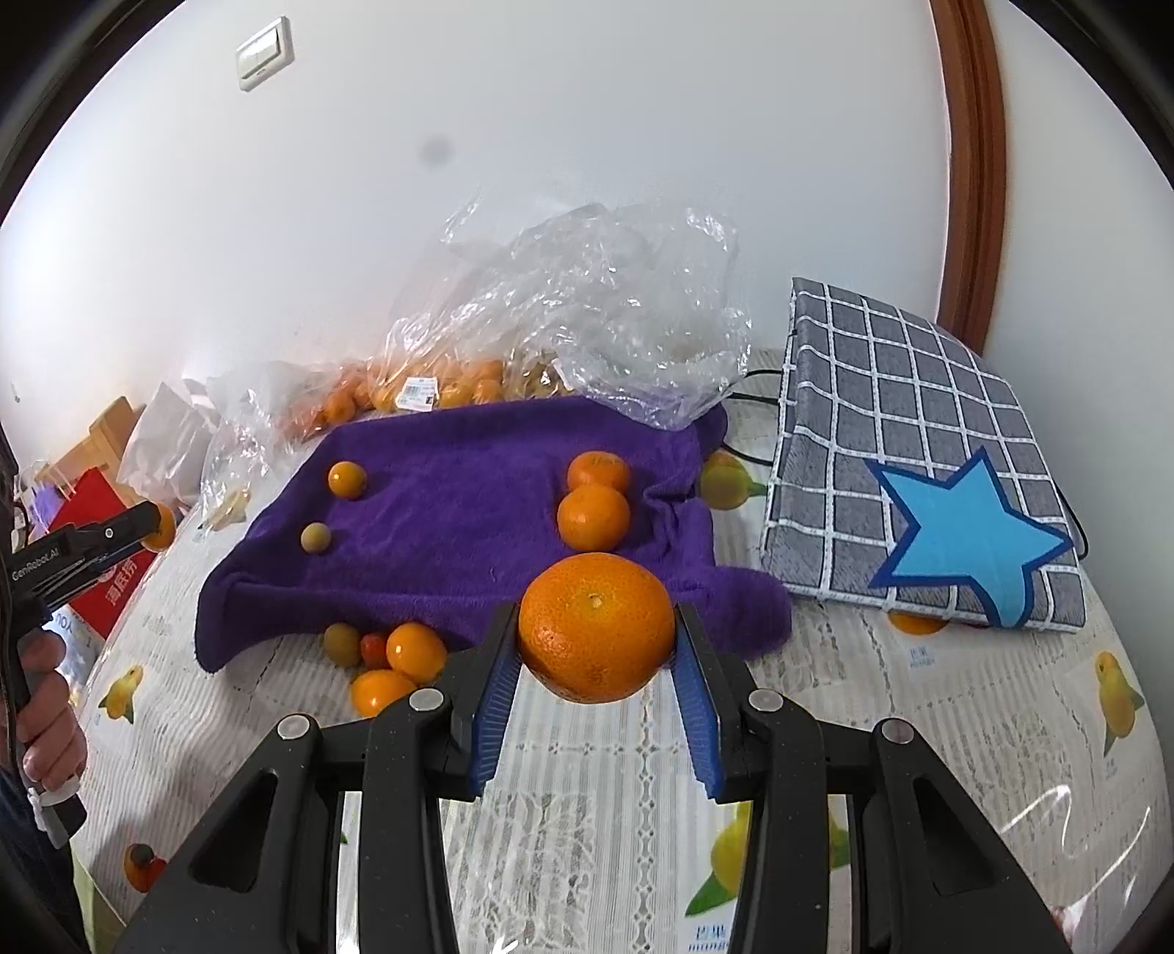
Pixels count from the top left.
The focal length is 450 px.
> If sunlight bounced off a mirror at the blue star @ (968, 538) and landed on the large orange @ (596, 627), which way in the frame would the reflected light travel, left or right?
Left
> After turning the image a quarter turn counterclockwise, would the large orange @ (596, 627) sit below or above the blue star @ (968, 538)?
Below
